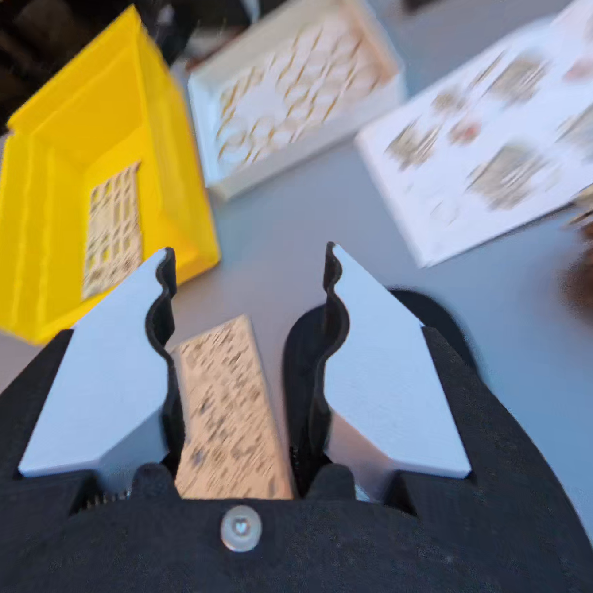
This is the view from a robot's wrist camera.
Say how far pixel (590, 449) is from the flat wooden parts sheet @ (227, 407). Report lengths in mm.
224

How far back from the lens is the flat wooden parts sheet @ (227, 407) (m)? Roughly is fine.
0.29

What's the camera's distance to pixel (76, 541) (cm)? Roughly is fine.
5

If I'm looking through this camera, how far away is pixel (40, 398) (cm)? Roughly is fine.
7

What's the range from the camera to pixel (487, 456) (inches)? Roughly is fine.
3

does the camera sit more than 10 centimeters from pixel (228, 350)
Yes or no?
yes

